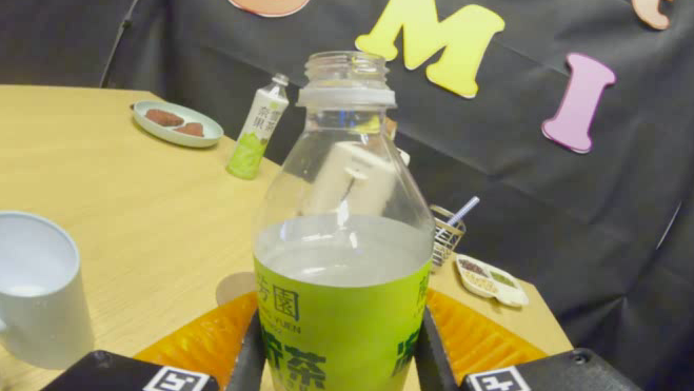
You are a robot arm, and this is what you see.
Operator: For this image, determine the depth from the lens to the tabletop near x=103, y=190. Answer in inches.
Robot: 14.3 in from the camera.
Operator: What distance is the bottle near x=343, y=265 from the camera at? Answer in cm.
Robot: That's 9.4 cm.
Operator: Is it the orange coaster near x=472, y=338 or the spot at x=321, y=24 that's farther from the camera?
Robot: The spot at x=321, y=24 sits farther back.
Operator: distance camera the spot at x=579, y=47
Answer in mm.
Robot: It's about 646 mm away.
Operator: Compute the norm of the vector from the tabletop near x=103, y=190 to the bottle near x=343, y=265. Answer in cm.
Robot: Straight line: 41.6 cm.
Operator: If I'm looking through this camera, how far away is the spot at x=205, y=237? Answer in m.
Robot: That's 0.392 m.
